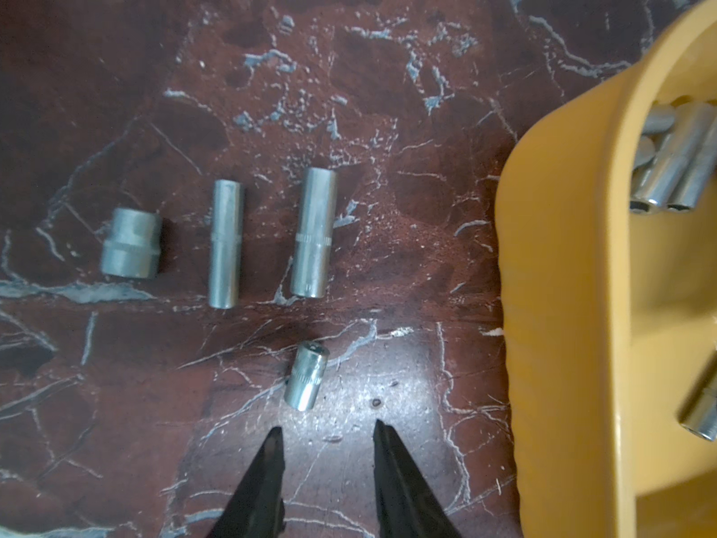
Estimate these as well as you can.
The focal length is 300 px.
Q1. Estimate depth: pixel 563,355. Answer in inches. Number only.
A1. 4.3

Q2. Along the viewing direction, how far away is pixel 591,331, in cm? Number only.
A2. 9.5

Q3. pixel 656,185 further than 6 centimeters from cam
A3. Yes.

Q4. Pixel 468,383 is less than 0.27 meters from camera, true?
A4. Yes.

